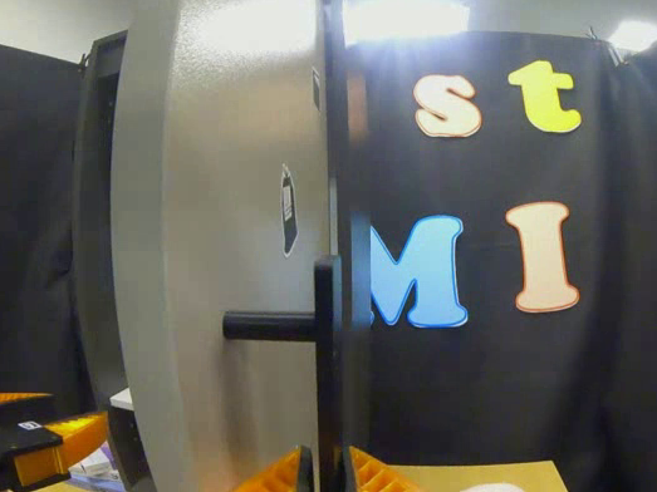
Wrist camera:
1. If you measured from the camera, how much farther would pixel 57,230 be than pixel 574,331, in inches?
About 8.4 inches
2. Estimate how far from the lens pixel 577,188 is. [inches]
About 34.7 inches
3. Tell me the distance from the viewpoint to pixel 515,102. [inches]
About 38.9 inches
4. How far away from the viewer does pixel 573,83 sit, in inches?
About 37.3 inches
